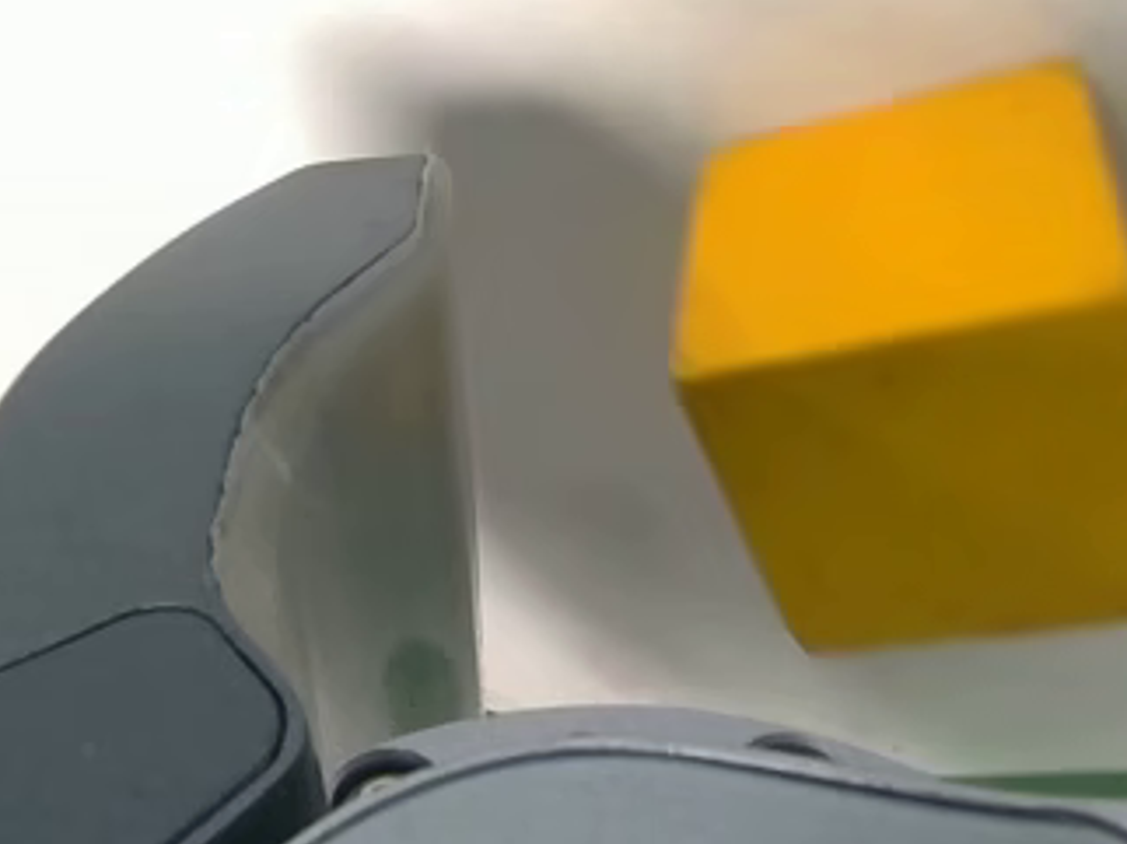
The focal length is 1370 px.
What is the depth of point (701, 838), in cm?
5.6
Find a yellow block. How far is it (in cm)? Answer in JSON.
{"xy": [915, 362], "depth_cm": 11.8}
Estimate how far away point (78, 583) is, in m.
0.077
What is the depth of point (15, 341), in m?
0.202
